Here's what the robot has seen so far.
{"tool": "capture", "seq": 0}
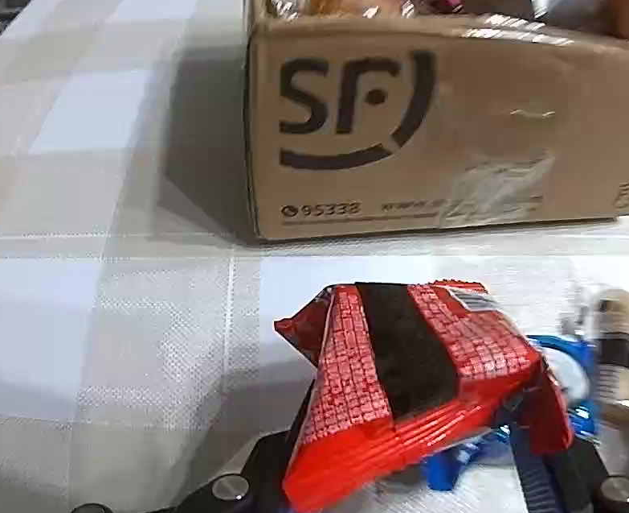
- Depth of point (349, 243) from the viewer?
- about 24 centimetres
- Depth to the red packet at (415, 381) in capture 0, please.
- about 9 centimetres
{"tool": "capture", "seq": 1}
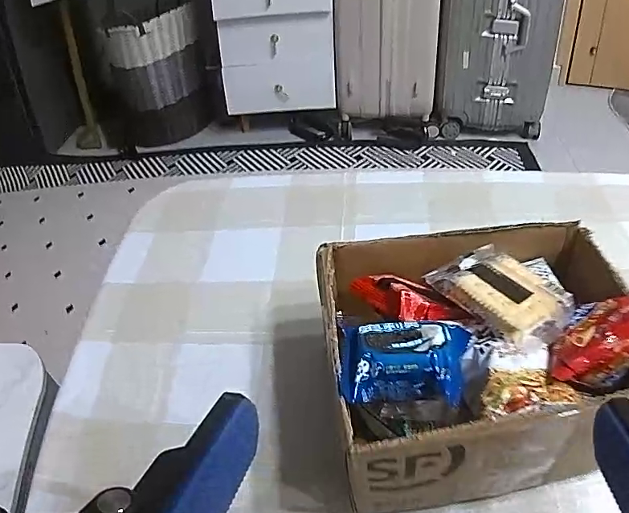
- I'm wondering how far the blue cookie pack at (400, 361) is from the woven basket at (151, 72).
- about 167 centimetres
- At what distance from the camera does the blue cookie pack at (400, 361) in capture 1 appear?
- about 30 centimetres
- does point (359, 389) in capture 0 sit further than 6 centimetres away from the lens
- yes
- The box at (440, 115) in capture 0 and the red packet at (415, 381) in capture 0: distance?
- about 12 centimetres
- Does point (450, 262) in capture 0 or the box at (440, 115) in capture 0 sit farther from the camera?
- point (450, 262) in capture 0
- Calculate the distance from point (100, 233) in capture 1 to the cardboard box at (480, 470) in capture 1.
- about 149 centimetres
